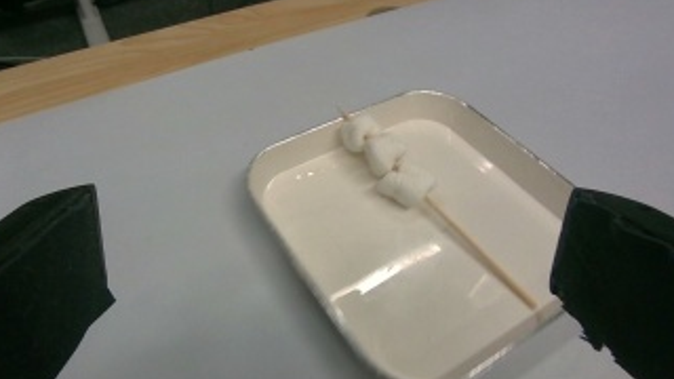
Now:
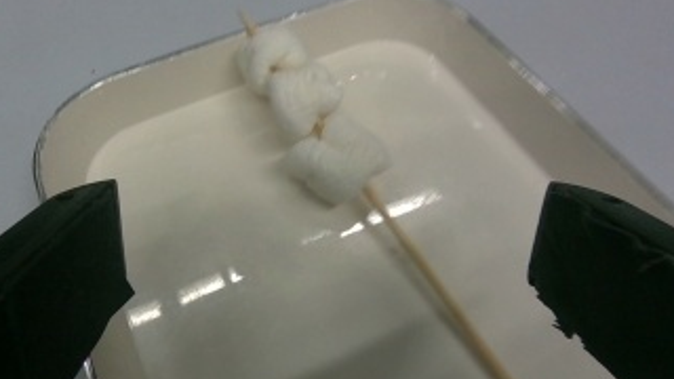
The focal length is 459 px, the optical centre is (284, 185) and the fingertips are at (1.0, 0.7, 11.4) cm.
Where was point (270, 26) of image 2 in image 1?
[358, 113]
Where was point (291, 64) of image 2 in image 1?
[375, 133]
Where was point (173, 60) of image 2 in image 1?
[307, 133]
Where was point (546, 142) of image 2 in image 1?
[521, 172]
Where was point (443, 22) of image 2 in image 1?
[451, 107]
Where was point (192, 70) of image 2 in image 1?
[316, 139]
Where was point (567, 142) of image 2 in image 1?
[533, 172]
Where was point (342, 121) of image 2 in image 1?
[409, 162]
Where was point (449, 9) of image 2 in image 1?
[454, 100]
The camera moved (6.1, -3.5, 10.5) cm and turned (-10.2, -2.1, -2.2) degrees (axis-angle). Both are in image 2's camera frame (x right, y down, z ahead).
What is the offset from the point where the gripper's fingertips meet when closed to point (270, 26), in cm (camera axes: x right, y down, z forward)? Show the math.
Same point in image 1: (358, 113)
Lens distortion: small
With the camera's turn undone = (358, 113) rotated by (10.2, 2.1, 2.2) degrees = (384, 29)
Disparity in x = 384 - 270 = 114 px
Pixels from centre = 384 - 284 = 100 px
Depth = (focal length × move right - pixels from centre × move ahead) / disparity = (459 × 6.1 - 100 × 10.5) / 114 = (2799.9 - 1050) / 114 = 1749.9 / 114 = 15.4 cm
Right of the camera = (x - centre x) × depth / focal length = (270 - 284) × 15.4 / 459 = -0.5 cm
Down from the camera = (y - centre y) × depth / focal length = (26 - 185) × 15.4 / 459 = -5.3 cm
Offset = (right, down, depth) - fingertips = (-0.5, -5.3, 15.4) - (1.0, 0.7, 11.4) = (-1.5, -6.0, 4.0) cm
Would closing now pinch that exact spot? no
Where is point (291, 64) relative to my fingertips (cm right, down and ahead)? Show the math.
Same point in image 1: (375, 133)
Lens distortion: small
With the camera's turn undone = (375, 133) rotated by (10.2, 2.1, 2.2) degrees = (400, 51)
Disparity in x = 400 - 291 = 109 px
Pixels from centre = 400 - 284 = 116 px
Depth = (focal length × move right - pixels from centre × move ahead) / disparity = (459 × 6.1 - 116 × 10.5) / 109 = (2799.9 - 1218) / 109 = 1581.9 / 109 = 14.5 cm
Right of the camera = (x - centre x) × depth / focal length = (291 - 284) × 14.5 / 459 = 0.2 cm
Down from the camera = (y - centre y) × depth / focal length = (64 - 185) × 14.5 / 459 = -3.8 cm
Offset = (right, down, depth) - fingertips = (0.2, -3.8, 14.5) - (1.0, 0.7, 11.4) = (-0.8, -4.5, 3.1) cm
Would closing now pinch that exact spot? no
